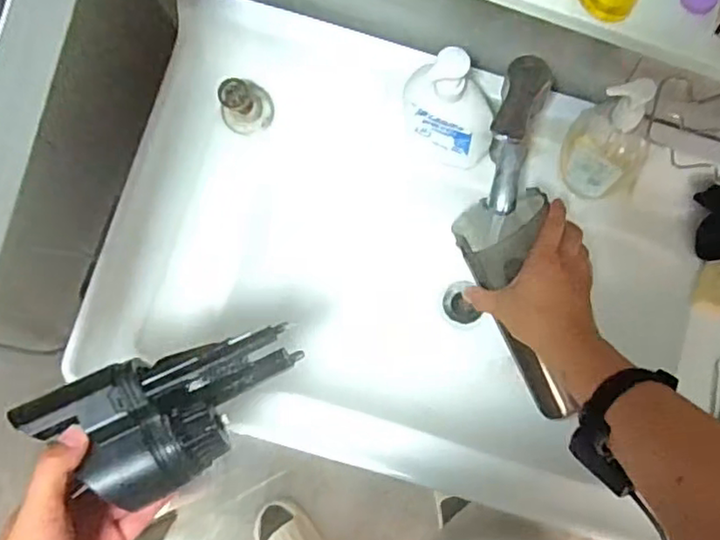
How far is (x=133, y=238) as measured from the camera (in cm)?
78.7

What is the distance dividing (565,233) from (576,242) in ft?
0.05

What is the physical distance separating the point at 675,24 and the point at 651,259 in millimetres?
390

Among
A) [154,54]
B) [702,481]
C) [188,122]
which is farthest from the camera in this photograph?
[154,54]

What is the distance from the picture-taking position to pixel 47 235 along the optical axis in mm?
859

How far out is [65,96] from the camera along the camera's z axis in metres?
0.83

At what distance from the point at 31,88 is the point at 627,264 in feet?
2.05

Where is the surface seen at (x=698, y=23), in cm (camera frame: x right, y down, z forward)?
(22.7, -16.4, 40.2)

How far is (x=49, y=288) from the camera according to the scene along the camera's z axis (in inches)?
34.55

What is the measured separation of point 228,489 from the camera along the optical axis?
1.53 m

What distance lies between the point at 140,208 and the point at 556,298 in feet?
1.61

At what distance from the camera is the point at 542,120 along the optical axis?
743mm

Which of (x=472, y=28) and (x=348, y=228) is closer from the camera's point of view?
(x=472, y=28)

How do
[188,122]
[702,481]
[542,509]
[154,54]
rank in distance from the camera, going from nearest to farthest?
[702,481]
[542,509]
[188,122]
[154,54]

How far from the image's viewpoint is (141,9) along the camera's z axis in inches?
33.79

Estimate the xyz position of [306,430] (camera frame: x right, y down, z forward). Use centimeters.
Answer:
(-5.7, 18.8, 73.2)

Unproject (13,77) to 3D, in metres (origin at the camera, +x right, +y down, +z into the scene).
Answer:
(-0.194, -0.108, 0.419)

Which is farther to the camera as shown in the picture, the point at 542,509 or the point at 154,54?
the point at 154,54

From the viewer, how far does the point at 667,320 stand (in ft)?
2.35

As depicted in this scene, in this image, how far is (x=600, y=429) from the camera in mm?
470

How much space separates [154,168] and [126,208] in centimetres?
5.5

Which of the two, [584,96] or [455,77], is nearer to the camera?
[455,77]

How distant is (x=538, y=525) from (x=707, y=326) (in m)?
0.32
